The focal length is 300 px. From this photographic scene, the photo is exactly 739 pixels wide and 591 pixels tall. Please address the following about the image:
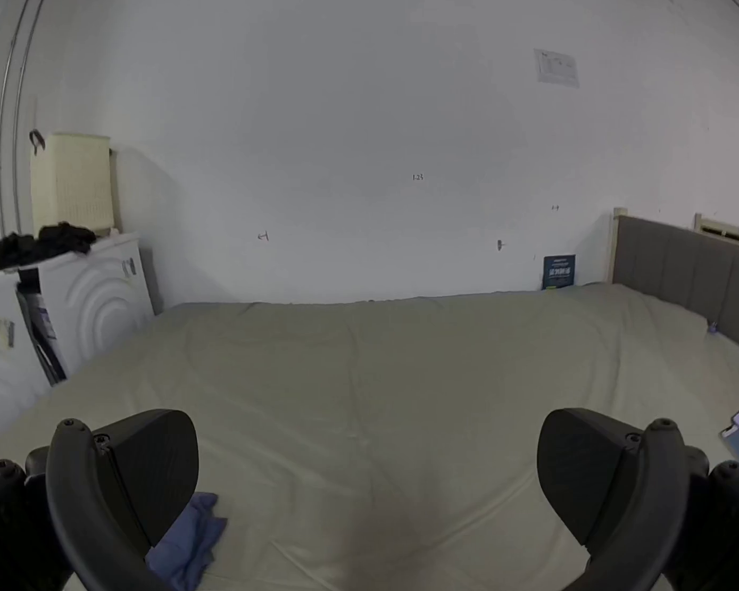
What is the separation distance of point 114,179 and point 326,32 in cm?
125.1

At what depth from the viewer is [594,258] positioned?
116.9 cm

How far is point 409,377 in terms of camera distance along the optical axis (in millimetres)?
678

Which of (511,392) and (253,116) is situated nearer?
(511,392)

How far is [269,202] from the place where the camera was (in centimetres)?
113.6

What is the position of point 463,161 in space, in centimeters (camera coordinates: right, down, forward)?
(36.9, -51.5, 106.1)

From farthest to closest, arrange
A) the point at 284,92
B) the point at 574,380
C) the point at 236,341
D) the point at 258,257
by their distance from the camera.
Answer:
1. the point at 258,257
2. the point at 284,92
3. the point at 236,341
4. the point at 574,380

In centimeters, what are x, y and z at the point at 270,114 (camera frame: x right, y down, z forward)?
(-39.7, -71.0, 101.3)

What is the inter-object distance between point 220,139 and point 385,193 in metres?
0.736

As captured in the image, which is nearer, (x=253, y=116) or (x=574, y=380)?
(x=574, y=380)

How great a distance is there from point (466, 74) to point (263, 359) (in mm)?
1245

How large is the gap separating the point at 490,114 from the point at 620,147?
707mm

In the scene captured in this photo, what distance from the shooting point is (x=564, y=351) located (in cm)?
68.5

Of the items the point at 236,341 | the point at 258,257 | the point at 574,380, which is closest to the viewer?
the point at 574,380

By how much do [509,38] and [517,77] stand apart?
0.194m

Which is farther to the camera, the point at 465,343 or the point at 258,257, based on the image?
the point at 258,257

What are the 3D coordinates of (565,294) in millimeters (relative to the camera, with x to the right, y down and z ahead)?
(781, 14, 1047)

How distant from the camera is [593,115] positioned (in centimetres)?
94.7

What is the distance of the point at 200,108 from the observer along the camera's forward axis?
3.271ft

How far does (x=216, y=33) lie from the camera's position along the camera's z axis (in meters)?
0.867

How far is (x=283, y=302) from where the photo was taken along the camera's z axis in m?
1.273

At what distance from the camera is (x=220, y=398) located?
60.5 cm

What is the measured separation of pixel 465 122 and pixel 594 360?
946mm
